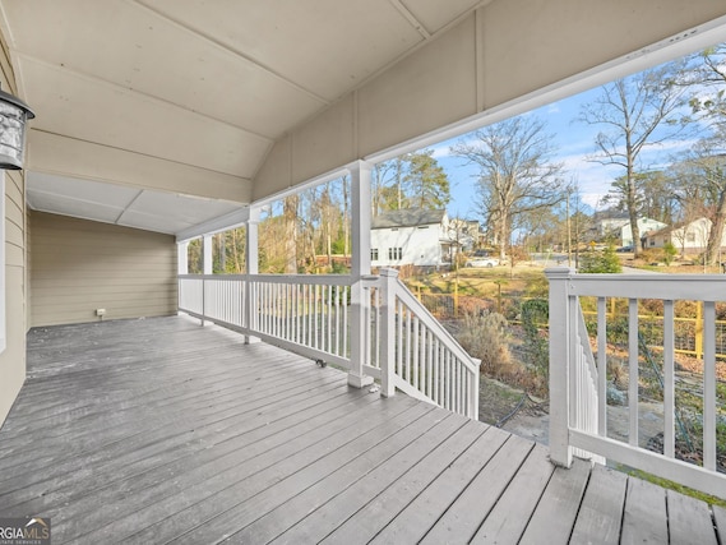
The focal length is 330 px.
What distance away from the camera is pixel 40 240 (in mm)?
6847

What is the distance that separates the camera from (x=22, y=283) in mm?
3027

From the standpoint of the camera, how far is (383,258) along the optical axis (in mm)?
8834

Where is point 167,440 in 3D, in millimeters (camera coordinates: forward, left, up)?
(2070, 1188, -1034)

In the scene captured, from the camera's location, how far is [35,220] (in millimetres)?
6819

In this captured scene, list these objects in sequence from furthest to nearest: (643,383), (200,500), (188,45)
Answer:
(643,383) > (188,45) > (200,500)

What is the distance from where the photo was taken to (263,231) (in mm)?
11418

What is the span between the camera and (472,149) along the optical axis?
812cm

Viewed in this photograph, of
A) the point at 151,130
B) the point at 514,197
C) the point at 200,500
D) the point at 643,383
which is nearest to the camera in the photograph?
the point at 200,500

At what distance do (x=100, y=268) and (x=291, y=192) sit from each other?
19.8 ft

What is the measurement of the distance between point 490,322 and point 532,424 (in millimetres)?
2237

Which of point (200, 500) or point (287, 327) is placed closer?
point (200, 500)

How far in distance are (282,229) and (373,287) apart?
8.81 m

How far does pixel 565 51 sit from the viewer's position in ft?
5.70

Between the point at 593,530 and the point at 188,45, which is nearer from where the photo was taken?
the point at 593,530

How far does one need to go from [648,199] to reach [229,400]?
6.57 meters

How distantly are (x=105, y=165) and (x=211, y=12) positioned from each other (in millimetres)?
2328

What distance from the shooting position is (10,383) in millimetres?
2534

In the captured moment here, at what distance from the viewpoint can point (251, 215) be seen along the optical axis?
15.6ft

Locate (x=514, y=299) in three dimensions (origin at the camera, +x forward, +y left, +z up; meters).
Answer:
(7.08, -3.36, -0.60)

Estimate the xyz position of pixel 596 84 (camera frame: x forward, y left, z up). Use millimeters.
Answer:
(1751, -1292, 1033)

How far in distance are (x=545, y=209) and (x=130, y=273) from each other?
939cm

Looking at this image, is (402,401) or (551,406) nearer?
(551,406)
